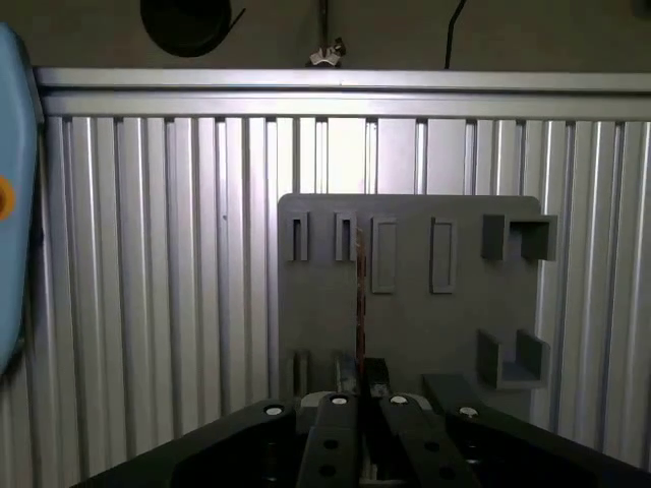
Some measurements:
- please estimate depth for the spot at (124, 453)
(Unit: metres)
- Close to 0.33 metres.
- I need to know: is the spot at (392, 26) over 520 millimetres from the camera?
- Yes
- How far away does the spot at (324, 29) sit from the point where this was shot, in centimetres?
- It's 107 centimetres away.
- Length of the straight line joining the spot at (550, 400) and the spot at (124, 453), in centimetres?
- Around 36 centimetres.
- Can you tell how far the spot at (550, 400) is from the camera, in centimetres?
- Depth: 34 centimetres.
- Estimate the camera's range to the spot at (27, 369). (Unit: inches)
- Looks like 13 inches.
